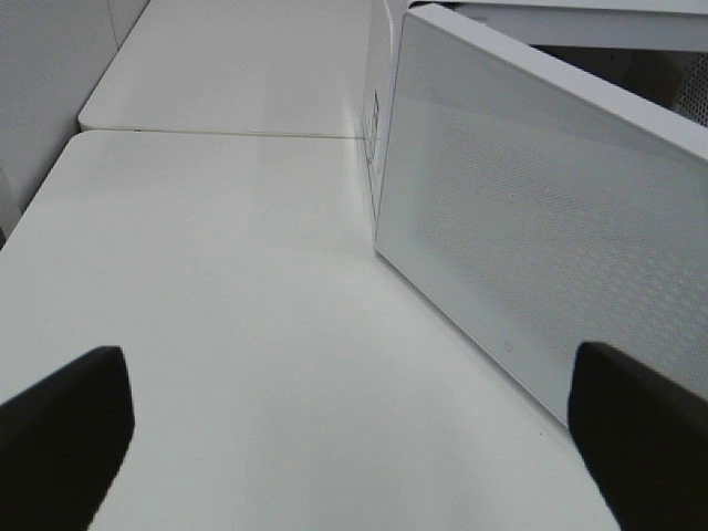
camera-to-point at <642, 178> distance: 30 cm
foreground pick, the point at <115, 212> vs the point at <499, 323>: the point at <499, 323>
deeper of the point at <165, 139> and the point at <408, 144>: the point at <165, 139>
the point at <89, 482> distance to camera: 10 cm
